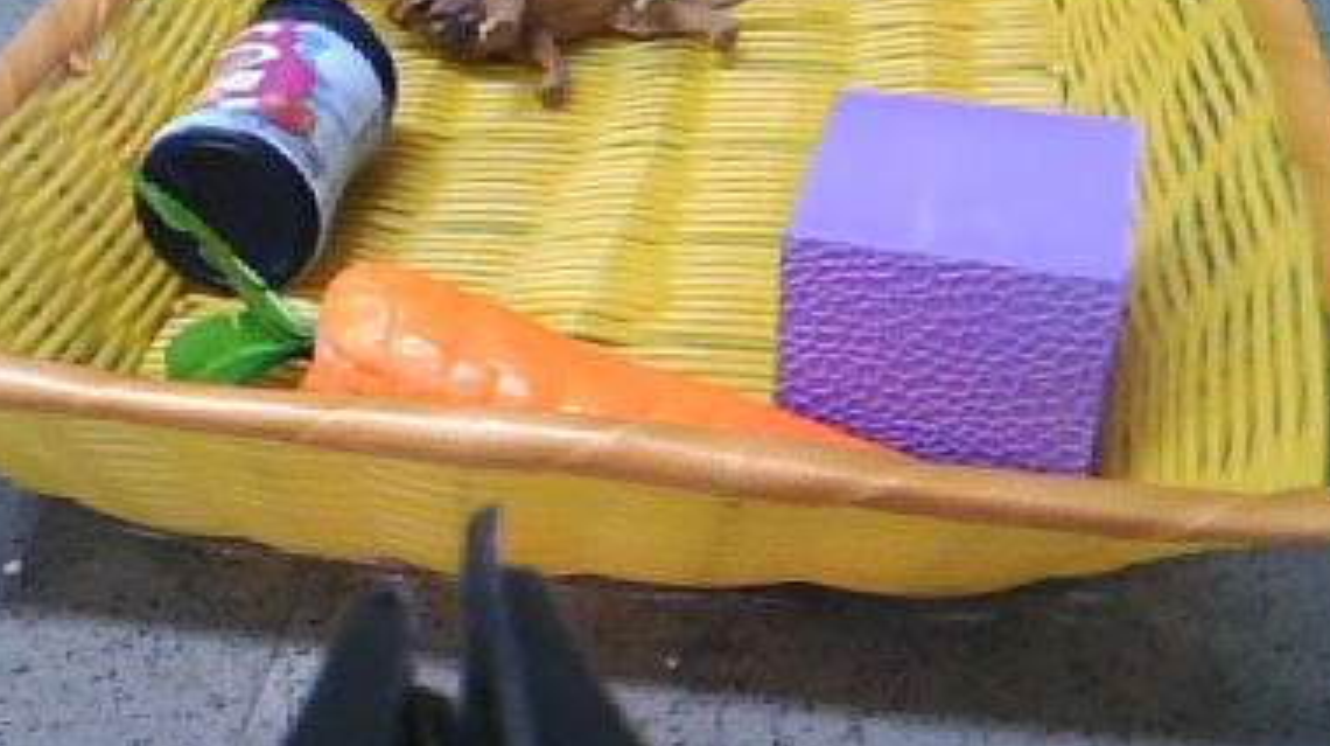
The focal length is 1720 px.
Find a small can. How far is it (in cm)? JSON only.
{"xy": [264, 159], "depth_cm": 39.8}
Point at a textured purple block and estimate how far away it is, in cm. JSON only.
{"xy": [957, 246], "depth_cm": 31.4}
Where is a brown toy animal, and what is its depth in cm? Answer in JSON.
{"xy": [488, 5], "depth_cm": 49.4}
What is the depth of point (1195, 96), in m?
0.399
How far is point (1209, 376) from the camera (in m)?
0.330
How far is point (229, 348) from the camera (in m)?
0.371
